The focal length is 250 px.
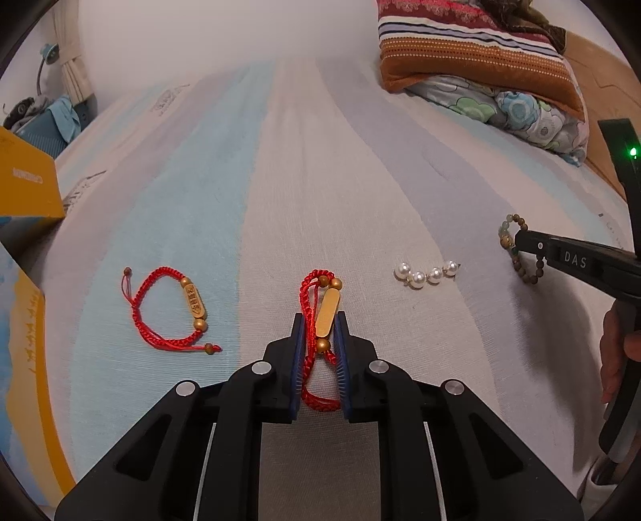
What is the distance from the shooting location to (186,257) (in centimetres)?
17.3

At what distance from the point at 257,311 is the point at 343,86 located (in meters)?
0.688

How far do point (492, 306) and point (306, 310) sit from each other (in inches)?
5.41

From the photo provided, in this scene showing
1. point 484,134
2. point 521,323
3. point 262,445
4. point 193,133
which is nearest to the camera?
point 262,445

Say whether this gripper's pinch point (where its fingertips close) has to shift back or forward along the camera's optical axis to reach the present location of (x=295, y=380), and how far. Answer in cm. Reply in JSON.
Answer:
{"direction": "back", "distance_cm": 5.7}

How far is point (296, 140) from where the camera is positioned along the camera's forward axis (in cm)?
31.8

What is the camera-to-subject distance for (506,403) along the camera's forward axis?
104mm

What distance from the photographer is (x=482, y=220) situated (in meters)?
0.208

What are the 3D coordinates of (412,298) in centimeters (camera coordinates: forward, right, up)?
(15.3, 6.1, -2.3)

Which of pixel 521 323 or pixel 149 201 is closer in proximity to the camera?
pixel 521 323

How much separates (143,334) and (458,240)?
0.823ft

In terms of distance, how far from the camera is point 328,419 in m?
0.107

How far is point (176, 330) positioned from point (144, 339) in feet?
0.082

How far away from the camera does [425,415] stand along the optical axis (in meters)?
0.062

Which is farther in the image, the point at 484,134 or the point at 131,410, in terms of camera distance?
the point at 484,134

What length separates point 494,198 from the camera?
0.238m

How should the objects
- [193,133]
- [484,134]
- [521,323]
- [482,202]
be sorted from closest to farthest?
[521,323], [482,202], [193,133], [484,134]

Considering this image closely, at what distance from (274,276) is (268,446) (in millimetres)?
106

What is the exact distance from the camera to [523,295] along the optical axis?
15.3 cm

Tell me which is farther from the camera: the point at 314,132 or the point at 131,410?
the point at 314,132

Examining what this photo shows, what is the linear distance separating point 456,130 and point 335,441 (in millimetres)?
564

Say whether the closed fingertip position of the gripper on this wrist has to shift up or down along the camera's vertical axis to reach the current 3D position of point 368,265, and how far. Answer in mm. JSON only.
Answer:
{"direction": "up", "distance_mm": 33}

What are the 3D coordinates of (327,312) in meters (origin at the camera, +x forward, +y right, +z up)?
(0.128, 0.005, -0.026)

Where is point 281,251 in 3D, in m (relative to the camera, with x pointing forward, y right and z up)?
(0.177, -0.027, 0.008)

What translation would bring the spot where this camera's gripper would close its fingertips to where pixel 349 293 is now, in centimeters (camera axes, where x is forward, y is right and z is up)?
(2.5, 2.0, 1.6)

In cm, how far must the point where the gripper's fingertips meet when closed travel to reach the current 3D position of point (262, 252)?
7.4

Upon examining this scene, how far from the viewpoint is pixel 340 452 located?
9.6 cm
